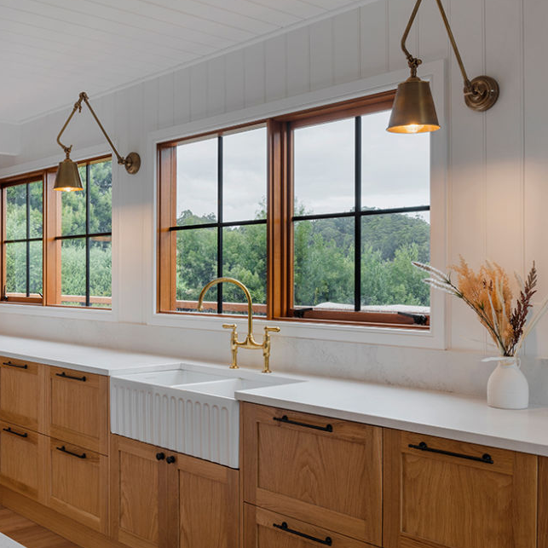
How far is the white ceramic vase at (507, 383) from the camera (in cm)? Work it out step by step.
Endpoints: (507, 357), (507, 409)
Physical size ≈ 17.1 cm
Size in the image = 409 − 357 = 52 px
Focal length ≈ 680 px
Distance from the camera = focal length × physical size ÷ size in the image = 680 × 17.1 ÷ 52 = 223.6 cm
